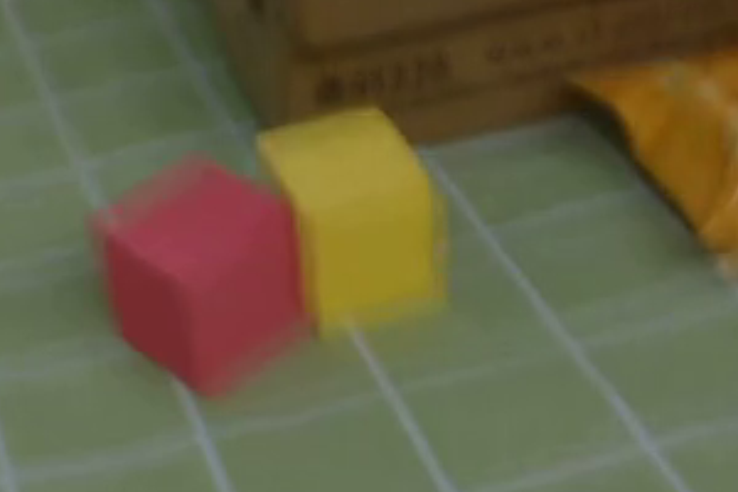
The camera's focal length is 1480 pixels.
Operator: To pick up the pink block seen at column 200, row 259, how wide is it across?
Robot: Approx. 6 centimetres.
